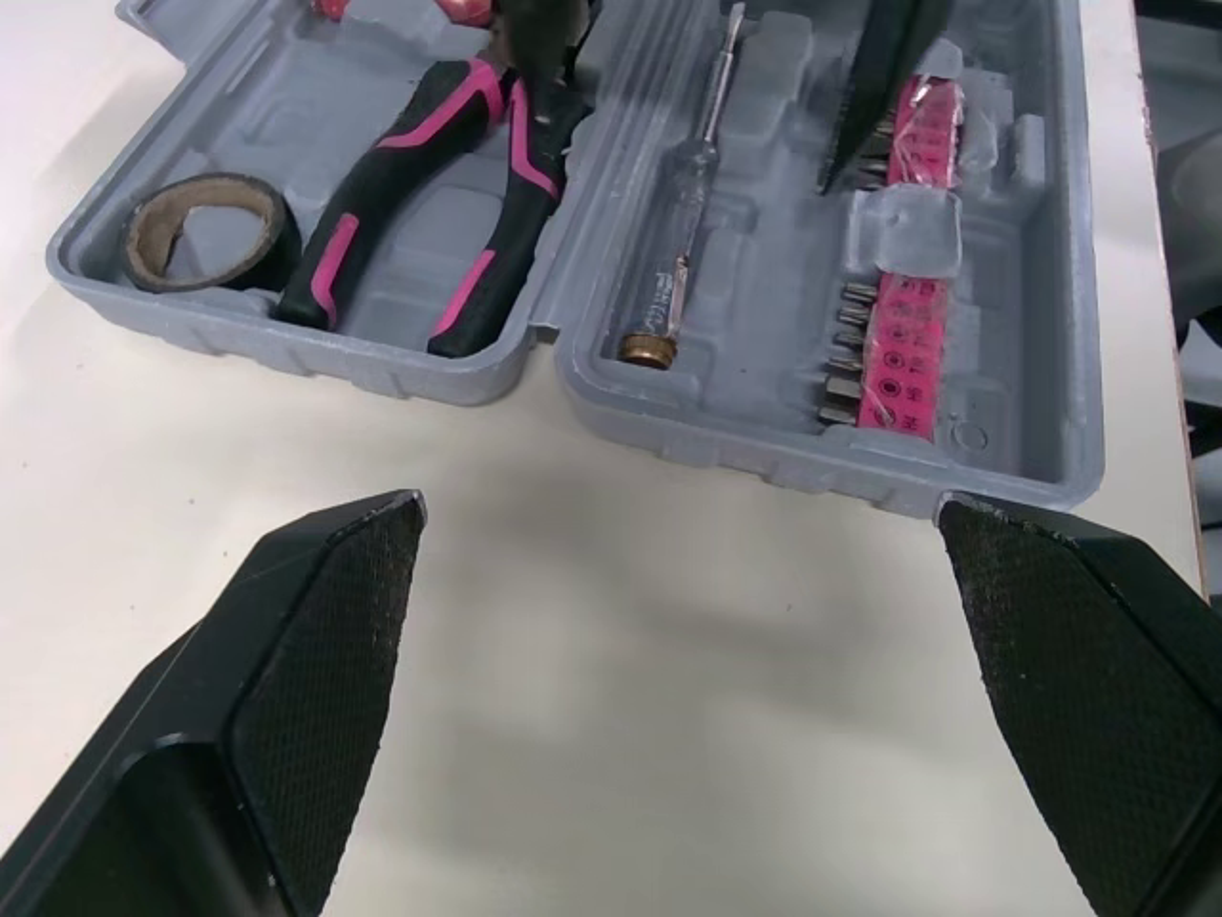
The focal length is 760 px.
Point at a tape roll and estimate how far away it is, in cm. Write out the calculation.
Location: (155, 228)
Opposite edges: (122, 233), (298, 230)
Size in the image = sqrt((298 - 122)^2 + (233 - 230)^2) = 176 px
Real size: about 4.4 cm
Depth = focal length * real size / size in the image = 760 * 4.4 / 176 = 19.0 cm
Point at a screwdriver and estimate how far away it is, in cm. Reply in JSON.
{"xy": [652, 342], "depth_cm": 17.6}
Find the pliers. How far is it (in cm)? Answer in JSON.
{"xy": [461, 100], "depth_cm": 21.0}
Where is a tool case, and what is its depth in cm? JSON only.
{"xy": [291, 90], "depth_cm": 22.7}
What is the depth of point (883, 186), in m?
0.203
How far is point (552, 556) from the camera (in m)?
0.164
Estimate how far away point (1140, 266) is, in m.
0.207
